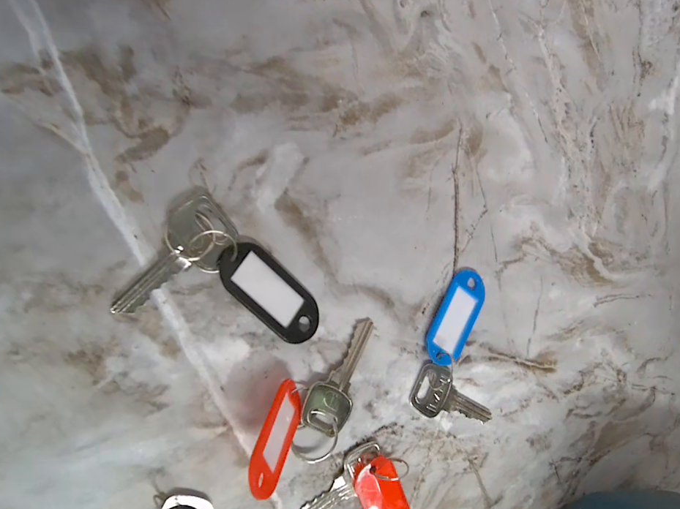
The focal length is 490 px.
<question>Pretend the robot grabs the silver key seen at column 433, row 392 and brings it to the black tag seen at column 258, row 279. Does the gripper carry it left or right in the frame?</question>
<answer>left</answer>
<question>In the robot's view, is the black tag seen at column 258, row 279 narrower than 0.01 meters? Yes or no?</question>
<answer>no</answer>
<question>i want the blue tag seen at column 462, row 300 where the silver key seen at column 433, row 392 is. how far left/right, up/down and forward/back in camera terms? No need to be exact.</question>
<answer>left by 0.01 meters, then down by 0.04 meters, then back by 0.00 meters</answer>
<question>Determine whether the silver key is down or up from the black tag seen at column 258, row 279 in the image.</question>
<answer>down</answer>
